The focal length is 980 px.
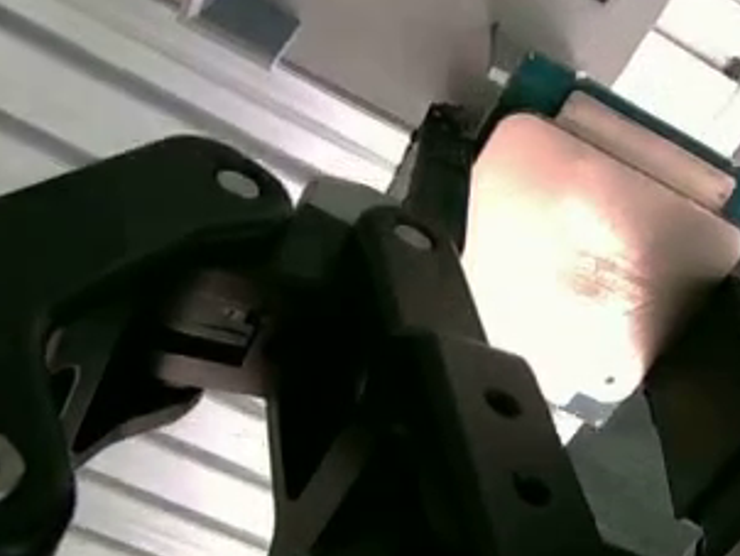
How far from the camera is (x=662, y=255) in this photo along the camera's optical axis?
0.462ft

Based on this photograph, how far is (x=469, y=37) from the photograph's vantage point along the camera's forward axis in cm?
34.5

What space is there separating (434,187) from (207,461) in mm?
372

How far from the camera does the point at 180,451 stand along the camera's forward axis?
1.556 feet

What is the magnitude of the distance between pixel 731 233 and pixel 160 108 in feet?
0.939

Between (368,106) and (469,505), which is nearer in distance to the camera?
(469,505)

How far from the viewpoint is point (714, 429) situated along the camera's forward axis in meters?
0.129

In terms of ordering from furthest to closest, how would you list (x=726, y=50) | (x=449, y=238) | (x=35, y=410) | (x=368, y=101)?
(x=368, y=101) > (x=726, y=50) > (x=449, y=238) > (x=35, y=410)

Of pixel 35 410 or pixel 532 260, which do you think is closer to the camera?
pixel 35 410

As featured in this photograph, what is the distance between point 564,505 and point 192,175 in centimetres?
5.3

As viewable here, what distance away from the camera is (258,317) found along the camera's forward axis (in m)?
0.107

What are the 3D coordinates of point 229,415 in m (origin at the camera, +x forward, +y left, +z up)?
(0.459, 0.063, -0.063)

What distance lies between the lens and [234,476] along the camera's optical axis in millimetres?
479

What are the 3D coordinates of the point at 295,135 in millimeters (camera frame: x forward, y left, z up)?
(383, 27, 54)

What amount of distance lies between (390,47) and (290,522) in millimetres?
272

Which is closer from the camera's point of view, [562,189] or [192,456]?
[562,189]

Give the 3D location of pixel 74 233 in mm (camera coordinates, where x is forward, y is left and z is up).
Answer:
(91, 26, 4)

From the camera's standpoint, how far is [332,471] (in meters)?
0.097

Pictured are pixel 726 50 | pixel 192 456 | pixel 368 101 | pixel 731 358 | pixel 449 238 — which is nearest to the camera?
pixel 449 238

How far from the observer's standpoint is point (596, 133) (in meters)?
0.134

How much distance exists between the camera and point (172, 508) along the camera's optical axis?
19.48 inches

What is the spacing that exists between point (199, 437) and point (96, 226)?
1.270 feet

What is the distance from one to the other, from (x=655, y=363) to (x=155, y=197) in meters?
0.087
